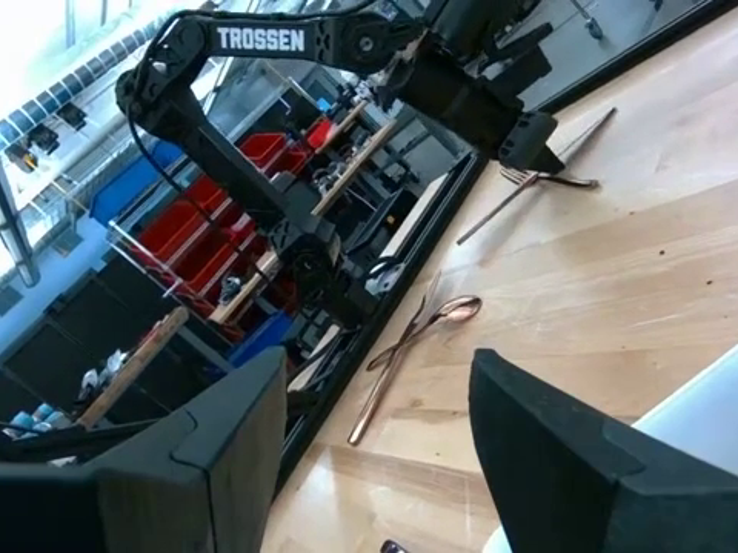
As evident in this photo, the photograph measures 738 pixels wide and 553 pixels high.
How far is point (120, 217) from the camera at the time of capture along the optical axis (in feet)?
10.71

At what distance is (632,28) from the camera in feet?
10.89

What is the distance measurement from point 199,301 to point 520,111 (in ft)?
10.37

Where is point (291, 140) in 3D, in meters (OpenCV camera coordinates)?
(-0.712, -1.237, 4.492)

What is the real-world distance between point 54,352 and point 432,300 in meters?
4.06

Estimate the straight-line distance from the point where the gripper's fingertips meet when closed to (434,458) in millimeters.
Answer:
290

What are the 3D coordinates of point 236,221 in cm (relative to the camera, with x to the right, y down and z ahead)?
(-95.5, -39.0, 350.2)

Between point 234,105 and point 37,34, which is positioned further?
point 234,105

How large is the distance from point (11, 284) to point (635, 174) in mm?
4596

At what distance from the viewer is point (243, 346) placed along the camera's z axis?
2830mm

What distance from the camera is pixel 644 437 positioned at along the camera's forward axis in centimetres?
7.1

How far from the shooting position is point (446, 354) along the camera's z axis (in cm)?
46.6

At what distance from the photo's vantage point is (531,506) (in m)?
0.08

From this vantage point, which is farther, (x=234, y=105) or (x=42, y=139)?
(x=234, y=105)

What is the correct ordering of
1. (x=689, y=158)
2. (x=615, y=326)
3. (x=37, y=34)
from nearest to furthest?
1. (x=615, y=326)
2. (x=689, y=158)
3. (x=37, y=34)

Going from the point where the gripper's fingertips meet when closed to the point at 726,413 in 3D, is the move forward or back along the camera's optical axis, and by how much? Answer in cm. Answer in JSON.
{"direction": "forward", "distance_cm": 9.8}

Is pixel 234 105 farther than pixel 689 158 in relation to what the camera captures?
Yes

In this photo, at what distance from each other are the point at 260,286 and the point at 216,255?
0.52 m

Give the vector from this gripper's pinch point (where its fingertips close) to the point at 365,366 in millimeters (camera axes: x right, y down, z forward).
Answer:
(-7, 85, 471)

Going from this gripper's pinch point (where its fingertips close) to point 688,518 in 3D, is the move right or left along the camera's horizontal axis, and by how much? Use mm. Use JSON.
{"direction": "right", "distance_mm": 30}

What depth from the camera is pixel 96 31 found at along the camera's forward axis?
358.8 centimetres

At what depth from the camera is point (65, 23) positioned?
133.29 inches

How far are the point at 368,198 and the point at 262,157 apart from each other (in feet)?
4.65

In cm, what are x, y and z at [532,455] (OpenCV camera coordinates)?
(2.5, 2.8, 7.9)

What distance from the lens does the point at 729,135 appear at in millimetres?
388

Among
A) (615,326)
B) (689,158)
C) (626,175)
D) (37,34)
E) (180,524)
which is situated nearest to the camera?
(180,524)

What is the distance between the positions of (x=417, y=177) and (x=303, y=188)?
1.58m
